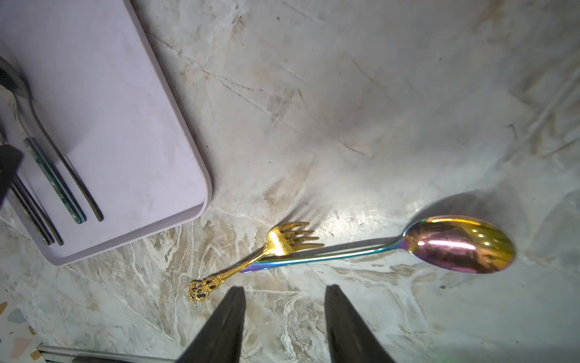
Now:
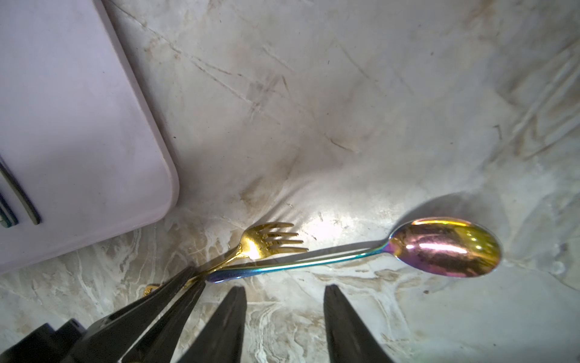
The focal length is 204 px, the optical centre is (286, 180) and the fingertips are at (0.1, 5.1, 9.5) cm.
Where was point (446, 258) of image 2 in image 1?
[460, 255]
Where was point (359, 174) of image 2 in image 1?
[372, 175]
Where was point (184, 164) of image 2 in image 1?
[215, 169]
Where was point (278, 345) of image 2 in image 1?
[302, 331]
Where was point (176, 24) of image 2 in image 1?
[206, 49]
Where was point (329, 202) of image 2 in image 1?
[345, 201]
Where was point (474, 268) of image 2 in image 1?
[488, 265]
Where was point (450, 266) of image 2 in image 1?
[465, 263]
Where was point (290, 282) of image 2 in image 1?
[310, 274]
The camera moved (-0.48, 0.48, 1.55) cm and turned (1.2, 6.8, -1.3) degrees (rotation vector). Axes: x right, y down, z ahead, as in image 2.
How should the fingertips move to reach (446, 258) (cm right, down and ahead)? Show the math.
In image 1: (460, 255)
Lens distortion: small
With the camera's turn undone = (460, 255) rotated by (-1.2, -6.8, 1.3) degrees = (421, 257)
Shift in x = 421 - 446 = -25 px
Pixels from centre = 421 - 286 = 135 px
Depth = (focal length * move right - pixels from centre * move ahead) / shift = (204 * (-0.48) - 135 * 1.55) / (-25) = (-97.92 - 209.25) / (-25) = -307.17 / (-25) = 12.3 cm
Right of the camera: about 9.7 cm
Down from the camera: about 4.4 cm
From the fingertips = (right, down, depth) - fingertips = (9.7, 4.4, 12.3) - (0.1, 5.1, 9.5) = (9.6, -0.7, 2.8) cm
Between the fingers? no
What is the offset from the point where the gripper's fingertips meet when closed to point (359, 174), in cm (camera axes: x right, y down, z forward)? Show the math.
In image 1: (372, 175)
Lens distortion: small
With the camera's turn undone = (372, 175) rotated by (-1.2, -6.8, 1.3) degrees = (345, 181)
Shift in x = 345 - 359 = -14 px
Pixels from centre = 345 - 286 = 59 px
Depth = (focal length * move right - pixels from centre * move ahead) / shift = (204 * (-0.48) - 59 * 1.55) / (-14) = (-97.92 - 91.45) / (-14) = -189.37 / (-14) = 13.5 cm
Right of the camera = (x - centre x) * depth / focal length = (359 - 286) * 13.5 / 204 = 4.8 cm
Down from the camera = (y - centre y) * depth / focal length = (174 - 180) * 13.5 / 204 = -0.4 cm
From the fingertips = (right, down, depth) - fingertips = (4.8, -0.4, 13.5) - (0.1, 5.1, 9.5) = (4.7, -5.5, 4.0) cm
Between the fingers? no
